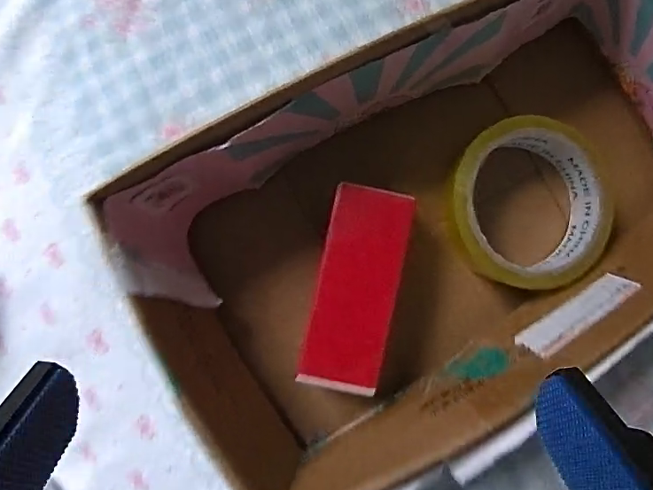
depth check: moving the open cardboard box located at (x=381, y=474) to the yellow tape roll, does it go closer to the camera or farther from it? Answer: farther
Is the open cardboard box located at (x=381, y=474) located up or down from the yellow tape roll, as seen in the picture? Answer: down
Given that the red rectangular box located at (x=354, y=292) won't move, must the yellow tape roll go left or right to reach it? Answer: left
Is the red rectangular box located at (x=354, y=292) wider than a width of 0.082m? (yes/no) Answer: no
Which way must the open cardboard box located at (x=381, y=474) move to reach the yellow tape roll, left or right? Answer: right
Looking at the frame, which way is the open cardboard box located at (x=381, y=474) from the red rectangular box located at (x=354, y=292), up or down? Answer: down
